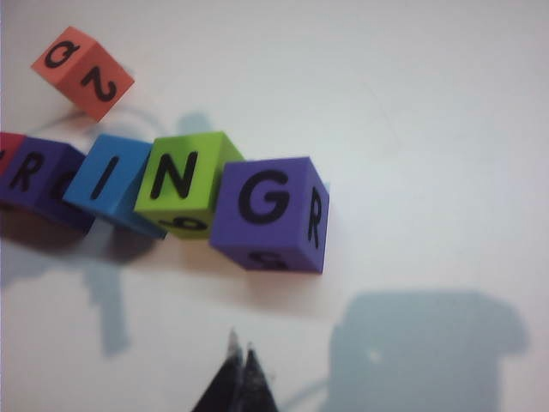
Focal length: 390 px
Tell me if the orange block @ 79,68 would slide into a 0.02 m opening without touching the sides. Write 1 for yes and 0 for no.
0
